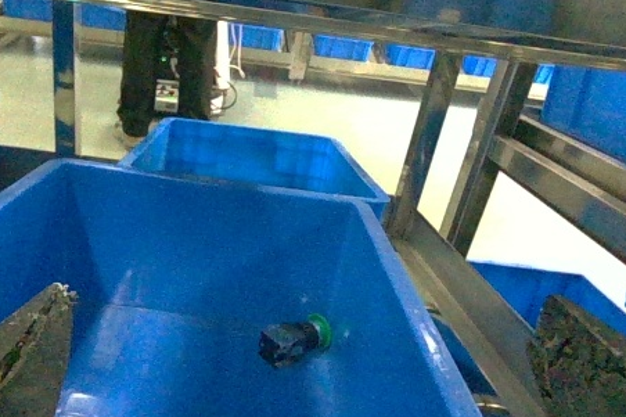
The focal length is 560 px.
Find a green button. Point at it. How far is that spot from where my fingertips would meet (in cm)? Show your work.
Where the fingertips would meet: pixel (300, 303), depth ~ 10.1 cm
Green button: pixel (295, 340), depth ~ 58.2 cm
Ahead = object depth - fingertip depth = 58.2 - 10.1 = 48.1 cm
Right of the fingertips ~ 3.7 cm
Down from the fingertips ~ 14.7 cm
Total distance = sqrt(ahead**2 + right**2 + down**2) = sqrt(48.1**2 + 3.7**2 + 14.7**2) = 50.4 cm
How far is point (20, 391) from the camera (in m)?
0.079
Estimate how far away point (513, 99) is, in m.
0.927
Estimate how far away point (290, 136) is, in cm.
105.0
